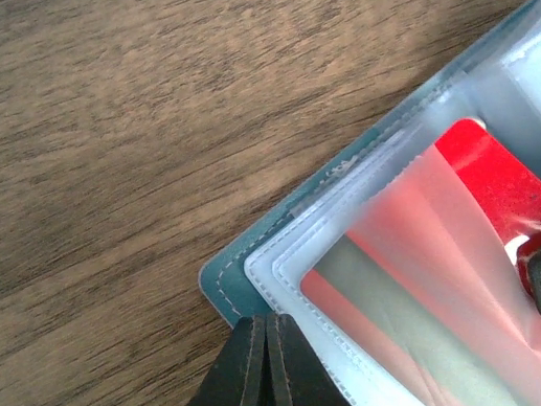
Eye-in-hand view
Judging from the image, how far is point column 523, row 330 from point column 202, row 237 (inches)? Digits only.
3.0
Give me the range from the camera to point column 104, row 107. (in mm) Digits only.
98
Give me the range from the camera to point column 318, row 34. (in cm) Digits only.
10.6
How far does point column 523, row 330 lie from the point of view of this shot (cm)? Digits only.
9.1
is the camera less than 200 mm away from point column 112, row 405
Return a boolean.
True
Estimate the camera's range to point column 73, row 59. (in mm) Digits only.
97
